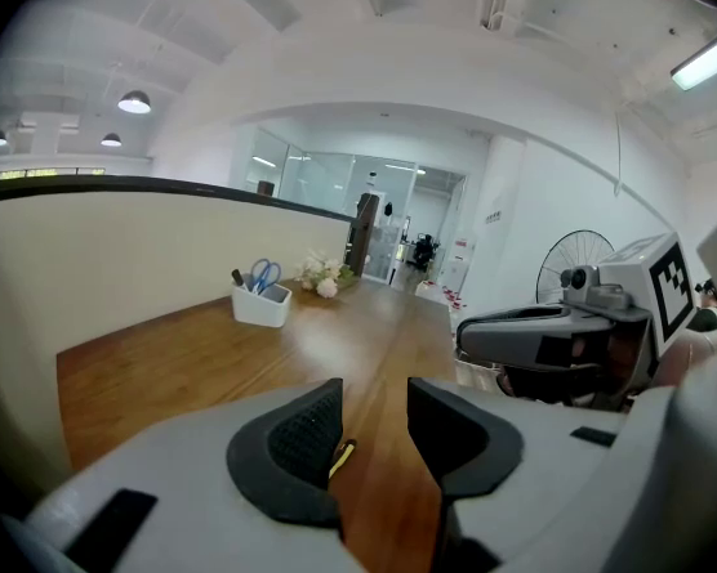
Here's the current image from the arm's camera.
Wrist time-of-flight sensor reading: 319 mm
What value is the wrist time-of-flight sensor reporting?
319 mm

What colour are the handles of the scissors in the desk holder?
Blue

Between the spot located at <339, 456> and point <489, 175>, which is nearer the lens?
spot located at <339, 456>

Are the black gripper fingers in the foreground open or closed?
Open

Give me the difference in range between point <482, 179> and point <524, 246>, the first being farther. I need it in m. Digits only.
1.43

What's the straight distance from the spot located at <339, 456> over to point <377, 140>? I need it in m. Digits only.
4.10

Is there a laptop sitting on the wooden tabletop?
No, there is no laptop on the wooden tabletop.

